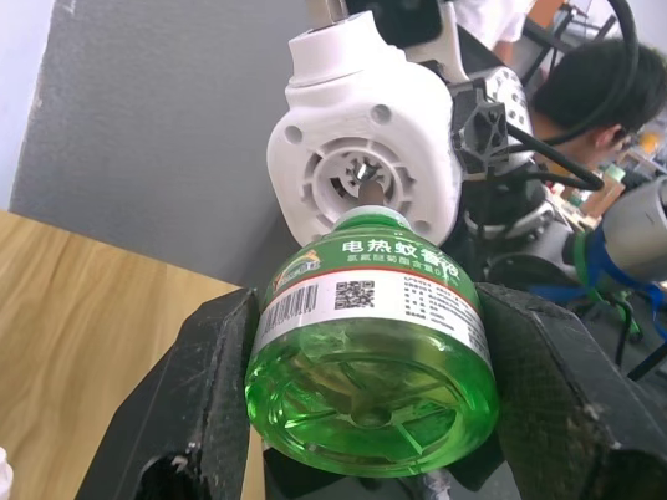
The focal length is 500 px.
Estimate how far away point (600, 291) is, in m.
0.335
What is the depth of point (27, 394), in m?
0.343
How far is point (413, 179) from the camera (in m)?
0.138
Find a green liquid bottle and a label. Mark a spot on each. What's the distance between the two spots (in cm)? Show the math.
Green liquid bottle: pixel (371, 382), depth ≈ 7.8 cm
Label: pixel (377, 292), depth ≈ 7.6 cm
Offset across the image ≈ 1.4 cm
Depth offset = 7.8 − 7.6 = 0.2 cm
Distance = √(offset across the image² + depth offset²) = √(1.4² + 0.2²) = 1.4 cm
